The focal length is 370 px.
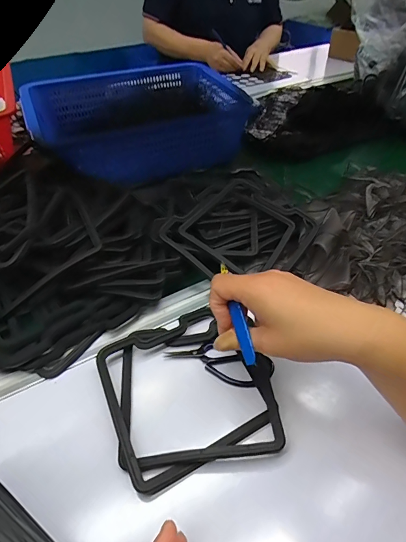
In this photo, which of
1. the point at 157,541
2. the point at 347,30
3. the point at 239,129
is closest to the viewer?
the point at 157,541

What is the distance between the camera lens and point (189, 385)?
0.391 m

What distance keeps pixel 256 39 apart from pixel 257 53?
0.409 ft

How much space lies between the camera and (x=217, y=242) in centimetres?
49.7

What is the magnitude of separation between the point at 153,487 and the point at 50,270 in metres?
0.260

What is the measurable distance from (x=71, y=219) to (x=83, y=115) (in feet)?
1.389

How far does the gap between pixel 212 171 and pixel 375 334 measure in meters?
0.422

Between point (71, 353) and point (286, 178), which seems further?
point (286, 178)

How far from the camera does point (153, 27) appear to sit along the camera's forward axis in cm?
114.3

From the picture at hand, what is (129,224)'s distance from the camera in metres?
0.502

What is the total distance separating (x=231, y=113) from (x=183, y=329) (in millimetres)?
485

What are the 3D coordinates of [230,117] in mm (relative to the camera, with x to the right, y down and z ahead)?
(53, -302, 715)

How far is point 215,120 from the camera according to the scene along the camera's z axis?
0.697m

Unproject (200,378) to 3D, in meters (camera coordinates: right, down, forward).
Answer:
(-0.002, 0.115, 0.393)

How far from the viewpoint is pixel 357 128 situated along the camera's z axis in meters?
0.807

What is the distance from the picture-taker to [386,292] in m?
0.449

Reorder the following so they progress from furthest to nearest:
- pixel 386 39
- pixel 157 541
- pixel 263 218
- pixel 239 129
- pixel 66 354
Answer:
pixel 386 39 → pixel 239 129 → pixel 263 218 → pixel 66 354 → pixel 157 541

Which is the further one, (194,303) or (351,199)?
(351,199)

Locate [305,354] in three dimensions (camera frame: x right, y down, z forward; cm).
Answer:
(8.1, 6.5, 28.8)

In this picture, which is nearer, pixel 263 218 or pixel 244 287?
pixel 244 287

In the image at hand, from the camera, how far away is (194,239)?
47.9 centimetres

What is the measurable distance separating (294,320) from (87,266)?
28.3 centimetres

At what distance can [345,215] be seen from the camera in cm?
54.2
